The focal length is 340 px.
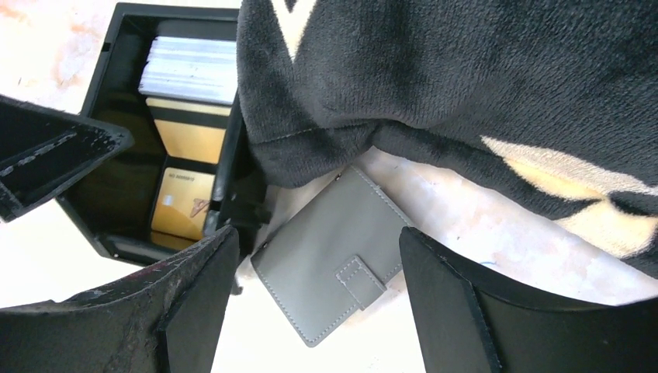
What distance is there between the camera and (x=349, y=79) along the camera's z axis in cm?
15.2

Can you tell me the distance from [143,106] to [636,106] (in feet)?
0.93

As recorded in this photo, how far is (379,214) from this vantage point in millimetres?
224

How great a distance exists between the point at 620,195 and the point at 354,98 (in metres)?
0.13

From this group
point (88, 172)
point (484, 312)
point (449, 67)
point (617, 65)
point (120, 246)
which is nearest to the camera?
point (484, 312)

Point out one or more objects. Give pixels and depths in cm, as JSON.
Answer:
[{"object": "grey card holder", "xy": [333, 256], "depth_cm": 22.5}]

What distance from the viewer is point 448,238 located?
0.764ft

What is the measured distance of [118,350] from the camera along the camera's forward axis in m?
0.06

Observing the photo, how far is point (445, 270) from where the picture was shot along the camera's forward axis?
0.10 meters

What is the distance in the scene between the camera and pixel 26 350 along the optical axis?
0.157 ft

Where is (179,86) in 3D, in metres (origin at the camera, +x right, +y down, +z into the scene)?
(-0.106, -0.072, 0.235)

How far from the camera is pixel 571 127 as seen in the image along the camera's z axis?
12.9 centimetres

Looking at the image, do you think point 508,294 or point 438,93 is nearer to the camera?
point 508,294

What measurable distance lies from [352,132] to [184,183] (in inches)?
6.30

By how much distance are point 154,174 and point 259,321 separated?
146 mm

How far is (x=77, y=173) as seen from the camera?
20.3cm

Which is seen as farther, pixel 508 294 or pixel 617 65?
pixel 617 65

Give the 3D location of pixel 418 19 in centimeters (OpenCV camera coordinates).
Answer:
(3.2, -6.1, 12.0)
